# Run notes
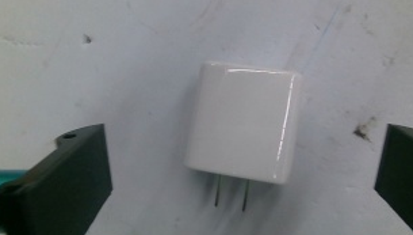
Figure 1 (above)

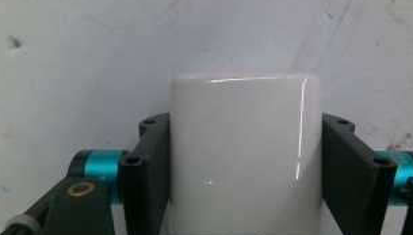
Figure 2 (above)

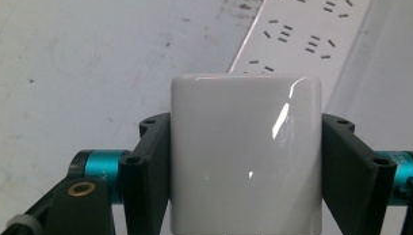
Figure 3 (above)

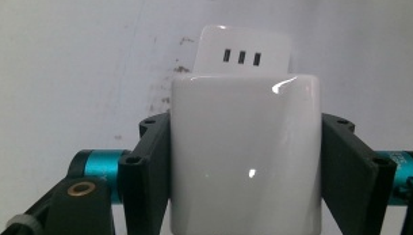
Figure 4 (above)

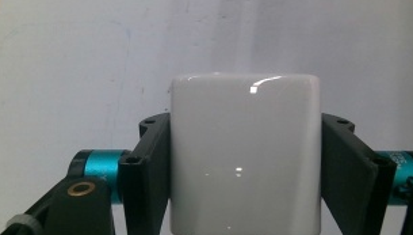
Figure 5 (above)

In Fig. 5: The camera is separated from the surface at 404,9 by 0.284 m.
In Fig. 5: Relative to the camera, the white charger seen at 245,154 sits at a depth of 0.092 m.
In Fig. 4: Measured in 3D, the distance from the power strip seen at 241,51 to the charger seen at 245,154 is 0.198 m.
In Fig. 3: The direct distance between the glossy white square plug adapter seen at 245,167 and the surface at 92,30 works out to 0.283 m.
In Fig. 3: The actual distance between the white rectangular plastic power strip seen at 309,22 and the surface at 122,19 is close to 0.189 m.
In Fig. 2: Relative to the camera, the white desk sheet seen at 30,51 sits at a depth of 0.119 m.
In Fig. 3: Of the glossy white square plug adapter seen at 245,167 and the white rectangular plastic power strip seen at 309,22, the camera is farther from the white rectangular plastic power strip.
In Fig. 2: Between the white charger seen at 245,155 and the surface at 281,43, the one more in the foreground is the white charger seen at 245,155.
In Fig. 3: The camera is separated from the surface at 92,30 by 0.318 m.
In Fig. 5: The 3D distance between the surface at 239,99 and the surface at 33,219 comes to 0.064 m.
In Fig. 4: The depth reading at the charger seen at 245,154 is 0.093 m.
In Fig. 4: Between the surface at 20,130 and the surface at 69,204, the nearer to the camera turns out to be the surface at 69,204.
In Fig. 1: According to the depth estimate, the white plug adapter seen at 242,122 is 0.123 m from the camera.
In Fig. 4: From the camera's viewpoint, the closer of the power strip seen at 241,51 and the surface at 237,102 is the surface at 237,102.
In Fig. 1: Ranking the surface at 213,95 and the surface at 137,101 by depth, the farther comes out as the surface at 137,101.
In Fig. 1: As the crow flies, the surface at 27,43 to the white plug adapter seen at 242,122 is 0.132 m.
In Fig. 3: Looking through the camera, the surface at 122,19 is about 0.317 m away.
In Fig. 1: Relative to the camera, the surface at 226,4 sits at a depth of 0.159 m.
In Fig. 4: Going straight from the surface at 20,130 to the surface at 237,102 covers 0.312 m.
